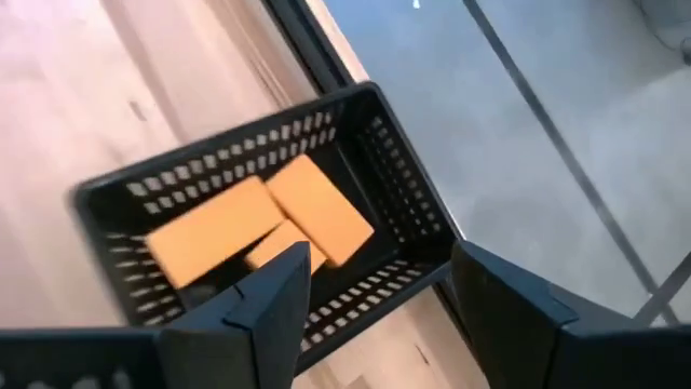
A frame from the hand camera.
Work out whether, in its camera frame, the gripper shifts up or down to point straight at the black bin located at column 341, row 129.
Up

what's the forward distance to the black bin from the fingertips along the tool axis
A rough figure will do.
13 cm

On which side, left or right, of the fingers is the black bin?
Left

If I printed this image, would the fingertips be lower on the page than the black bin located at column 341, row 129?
Yes

